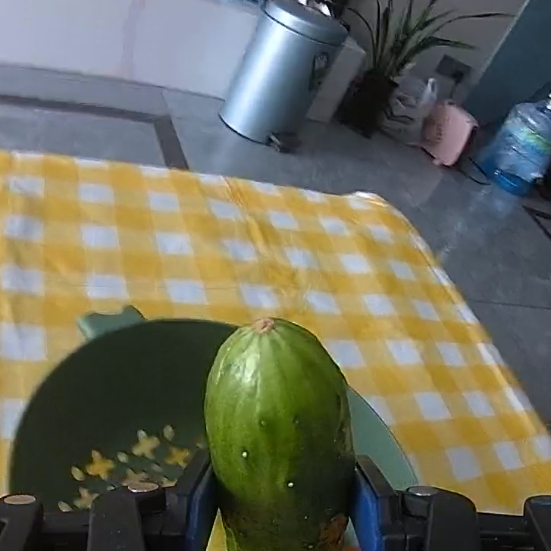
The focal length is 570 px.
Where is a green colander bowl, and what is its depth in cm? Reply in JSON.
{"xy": [104, 400], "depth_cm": 28.2}
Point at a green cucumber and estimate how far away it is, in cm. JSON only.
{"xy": [277, 461], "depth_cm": 11.2}
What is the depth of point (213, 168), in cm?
138.8
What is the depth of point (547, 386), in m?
1.373
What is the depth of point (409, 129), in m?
2.062
